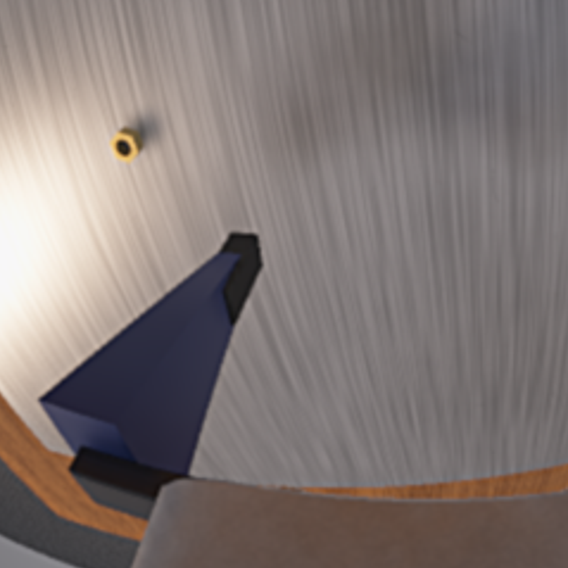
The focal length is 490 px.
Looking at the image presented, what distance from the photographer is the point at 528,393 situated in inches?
7.85

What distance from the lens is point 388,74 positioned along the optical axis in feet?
0.406

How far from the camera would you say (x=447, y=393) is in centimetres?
20.5

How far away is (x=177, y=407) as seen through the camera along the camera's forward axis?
89 mm

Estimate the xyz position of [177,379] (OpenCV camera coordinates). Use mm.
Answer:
(-20, 18, 89)

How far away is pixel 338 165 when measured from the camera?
0.475ft

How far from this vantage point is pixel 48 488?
40.4cm

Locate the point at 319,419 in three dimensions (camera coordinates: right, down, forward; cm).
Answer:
(1.4, 6.4, 23.0)

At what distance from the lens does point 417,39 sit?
116mm

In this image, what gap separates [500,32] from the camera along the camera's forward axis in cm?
10.9
